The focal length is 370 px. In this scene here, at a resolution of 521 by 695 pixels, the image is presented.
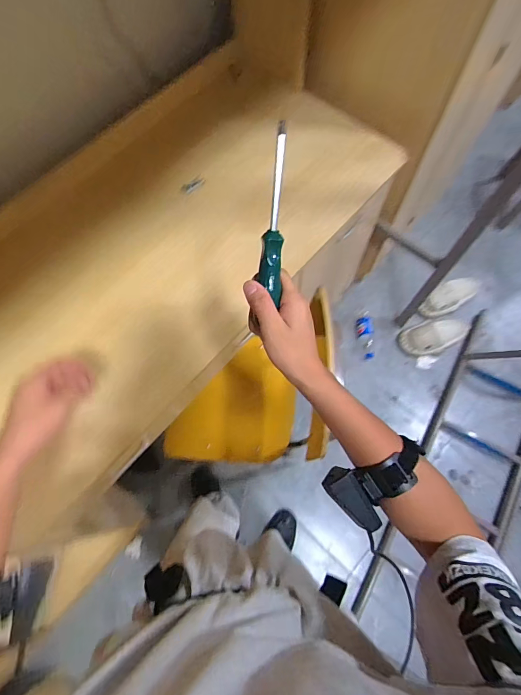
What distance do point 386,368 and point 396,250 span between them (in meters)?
0.489

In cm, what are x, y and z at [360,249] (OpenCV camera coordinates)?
(34.0, -33.2, 127.0)

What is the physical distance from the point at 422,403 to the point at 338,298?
50.2cm

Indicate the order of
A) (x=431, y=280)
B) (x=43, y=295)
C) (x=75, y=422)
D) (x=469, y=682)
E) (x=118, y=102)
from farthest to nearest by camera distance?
1. (x=431, y=280)
2. (x=118, y=102)
3. (x=43, y=295)
4. (x=75, y=422)
5. (x=469, y=682)

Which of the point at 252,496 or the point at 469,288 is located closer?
the point at 252,496

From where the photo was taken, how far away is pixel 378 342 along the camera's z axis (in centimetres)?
154.2

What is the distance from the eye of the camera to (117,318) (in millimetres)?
827

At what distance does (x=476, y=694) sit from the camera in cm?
24.7

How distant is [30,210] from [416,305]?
1.211m

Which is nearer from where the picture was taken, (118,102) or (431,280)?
(118,102)

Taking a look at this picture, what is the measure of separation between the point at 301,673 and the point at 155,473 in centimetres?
121.5

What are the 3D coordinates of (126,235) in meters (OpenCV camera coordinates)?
(-0.323, -0.270, 0.904)

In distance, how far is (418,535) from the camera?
39.0cm

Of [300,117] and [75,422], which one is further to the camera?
[300,117]

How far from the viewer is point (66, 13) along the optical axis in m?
0.825

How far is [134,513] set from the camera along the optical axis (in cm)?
128.5

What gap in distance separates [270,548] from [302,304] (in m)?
0.419

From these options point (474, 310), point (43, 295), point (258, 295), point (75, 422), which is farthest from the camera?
point (474, 310)

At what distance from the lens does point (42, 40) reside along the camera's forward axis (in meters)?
0.828

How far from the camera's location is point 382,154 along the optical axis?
924 mm

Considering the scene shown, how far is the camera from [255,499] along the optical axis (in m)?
1.363

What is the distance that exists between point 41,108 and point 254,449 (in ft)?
3.260

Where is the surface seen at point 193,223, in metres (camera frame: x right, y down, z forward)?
(-0.156, -0.290, 0.878)
